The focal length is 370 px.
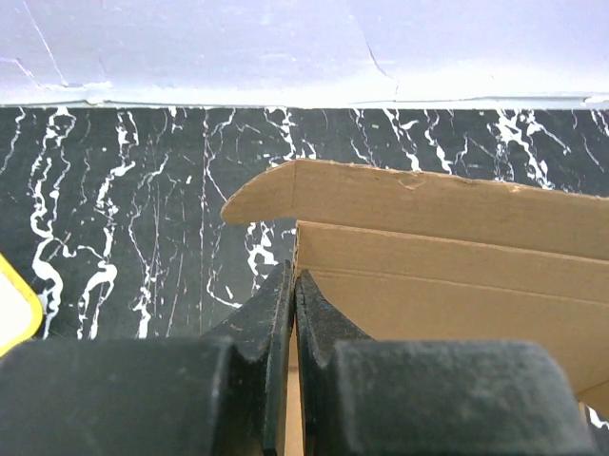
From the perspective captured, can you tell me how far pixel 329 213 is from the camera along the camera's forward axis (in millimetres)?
140

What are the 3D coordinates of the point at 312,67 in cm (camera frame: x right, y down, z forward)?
(1.5, -16.8, 38.4)

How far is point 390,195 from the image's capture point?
13.4 centimetres

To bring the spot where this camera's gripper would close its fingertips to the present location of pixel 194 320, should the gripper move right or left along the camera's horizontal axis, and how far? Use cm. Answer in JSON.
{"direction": "left", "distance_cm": 7.8}

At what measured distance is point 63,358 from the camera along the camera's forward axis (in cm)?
3.2

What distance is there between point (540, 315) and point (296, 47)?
31.1cm

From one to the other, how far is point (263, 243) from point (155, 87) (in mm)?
204

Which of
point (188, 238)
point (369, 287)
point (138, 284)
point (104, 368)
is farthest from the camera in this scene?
point (188, 238)

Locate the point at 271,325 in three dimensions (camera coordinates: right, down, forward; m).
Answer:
(-0.006, 0.022, 0.087)

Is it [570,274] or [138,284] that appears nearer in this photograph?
[570,274]

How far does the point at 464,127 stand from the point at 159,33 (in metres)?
0.328

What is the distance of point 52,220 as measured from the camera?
12.22 inches

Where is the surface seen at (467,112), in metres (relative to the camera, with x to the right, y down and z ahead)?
(0.194, -0.135, 0.422)

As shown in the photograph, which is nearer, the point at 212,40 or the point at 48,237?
the point at 48,237

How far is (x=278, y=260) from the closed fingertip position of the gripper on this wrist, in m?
0.168

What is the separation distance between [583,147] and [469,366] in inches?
19.91

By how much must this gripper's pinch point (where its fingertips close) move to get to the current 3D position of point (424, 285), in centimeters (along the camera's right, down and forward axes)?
(5.9, 0.6, 2.0)

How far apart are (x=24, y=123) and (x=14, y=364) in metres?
0.413

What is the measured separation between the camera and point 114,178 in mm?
335

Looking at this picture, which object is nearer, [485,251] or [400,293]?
[485,251]

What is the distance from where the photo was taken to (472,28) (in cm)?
37.2

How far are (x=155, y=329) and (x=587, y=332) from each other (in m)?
0.275

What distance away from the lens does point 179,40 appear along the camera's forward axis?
0.346m

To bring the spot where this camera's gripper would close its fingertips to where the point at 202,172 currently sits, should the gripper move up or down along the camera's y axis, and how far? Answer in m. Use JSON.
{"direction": "up", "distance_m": 0.073}

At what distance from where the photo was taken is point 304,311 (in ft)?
0.322

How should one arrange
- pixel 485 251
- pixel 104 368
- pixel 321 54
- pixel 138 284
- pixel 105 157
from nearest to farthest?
pixel 104 368, pixel 485 251, pixel 138 284, pixel 105 157, pixel 321 54

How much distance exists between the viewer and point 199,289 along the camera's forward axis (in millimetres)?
298
